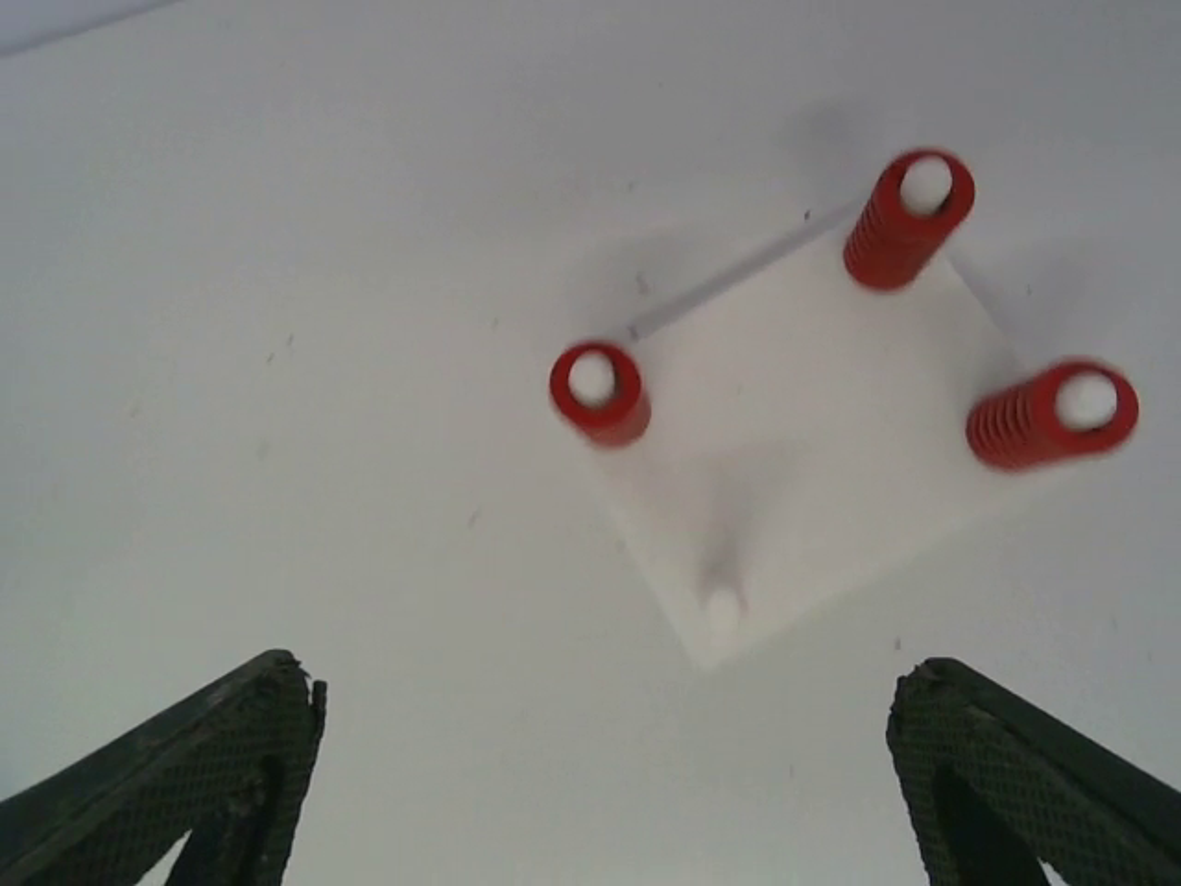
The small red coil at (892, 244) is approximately 3 cm in width.
